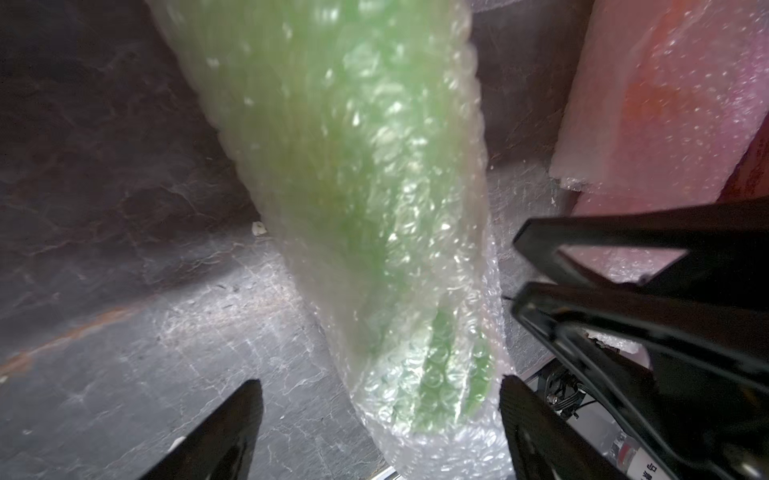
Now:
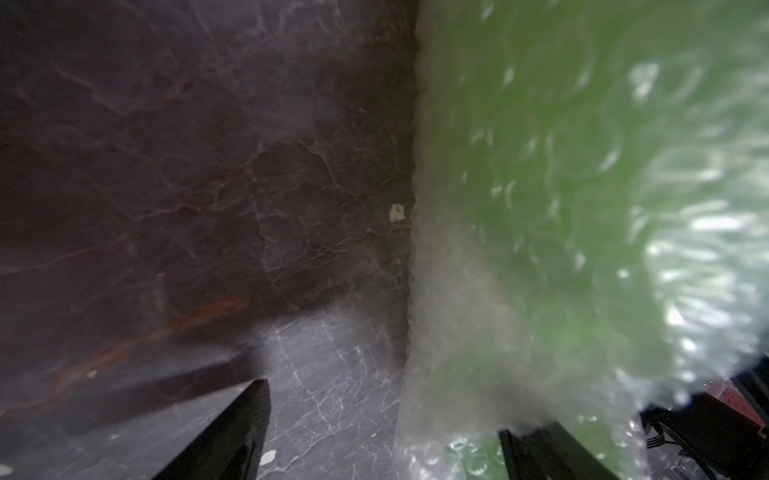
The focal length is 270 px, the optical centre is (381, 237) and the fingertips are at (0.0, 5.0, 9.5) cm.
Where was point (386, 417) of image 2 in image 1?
[290, 399]
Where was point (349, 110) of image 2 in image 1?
[198, 159]
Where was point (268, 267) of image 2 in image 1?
[150, 281]
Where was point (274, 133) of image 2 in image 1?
[137, 182]
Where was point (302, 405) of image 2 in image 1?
[204, 394]
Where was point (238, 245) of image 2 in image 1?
[120, 266]
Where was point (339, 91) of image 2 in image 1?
[187, 147]
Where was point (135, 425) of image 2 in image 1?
[46, 421]
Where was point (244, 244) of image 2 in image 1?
[125, 265]
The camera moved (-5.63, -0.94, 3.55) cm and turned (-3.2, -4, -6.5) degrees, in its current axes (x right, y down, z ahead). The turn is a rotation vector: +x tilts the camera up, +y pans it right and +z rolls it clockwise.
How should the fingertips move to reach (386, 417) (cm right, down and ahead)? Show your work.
Same point in image 1: (290, 399)
Lens distortion: small
With the camera's turn undone = (290, 399) rotated by (3.2, 4, 6.5) degrees = (297, 366)
Shift in x = 297 − 386 = -89 px
Pixels from centre = 297 − 381 = -84 px
Depth = (focal length × move right − pixels from centre × move ahead) ÷ shift = (270 × (-5.63) − (-84) × 3.55) ÷ (-89) = (-1520.1 − (-298.2)) ÷ (-89) = -1221.9 ÷ (-89) = 13.7 cm
Right of the camera ≈ 0.2 cm
Down from the camera ≈ 8.6 cm
From the fingertips = (right, down, depth) − fingertips = (0.2, 8.6, 13.7) − (0.0, 5.0, 9.5) = (0.2, 3.6, 4.2) cm
If I closed now, would that point be between the fingertips? no
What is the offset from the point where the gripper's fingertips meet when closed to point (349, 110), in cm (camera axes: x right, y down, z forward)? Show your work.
Same point in image 1: (198, 159)
Lens distortion: small
With the camera's turn undone = (198, 159) rotated by (3.2, 4, 6.5) degrees = (231, 127)
Shift in x = 231 − 349 = -118 px
Pixels from centre = 231 − 381 = -150 px
Depth = (focal length × move right − pixels from centre × move ahead) ÷ shift = (270 × (-5.63) − (-150) × 3.55) ÷ (-118) = (-1520.1 − (-532.5)) ÷ (-118) = -987.6 ÷ (-118) = 8.4 cm
Right of the camera ≈ -1.0 cm
Down from the camera ≈ -3.7 cm
From the fingertips = (right, down, depth) − fingertips = (-1.0, -3.7, 8.4) − (0.0, 5.0, 9.5) = (-1.0, -8.7, -1.1) cm
If I closed now, would that point be between the fingertips? no
